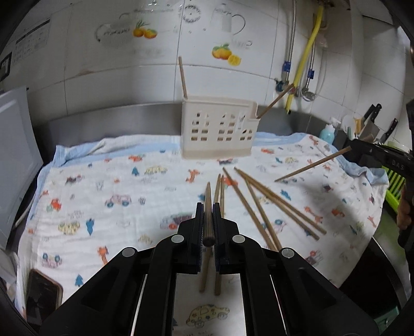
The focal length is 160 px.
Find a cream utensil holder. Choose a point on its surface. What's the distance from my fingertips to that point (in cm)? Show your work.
Where the fingertips would meet: pixel (208, 209), depth ≈ 13.1 cm
Cream utensil holder: pixel (216, 129), depth ≈ 35.7 cm
Ahead = object depth - fingertip depth = 35.7 - 13.1 = 22.6 cm
Right of the fingertips ≈ 1.9 cm
Down from the fingertips ≈ -12.1 cm
Straight-line distance = √(ahead² + right² + down²) = √(22.6² + 1.9² + (-12.1)²) = 25.7 cm
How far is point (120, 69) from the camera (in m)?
0.313
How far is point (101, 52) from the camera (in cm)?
25.7
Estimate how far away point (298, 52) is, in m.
0.436
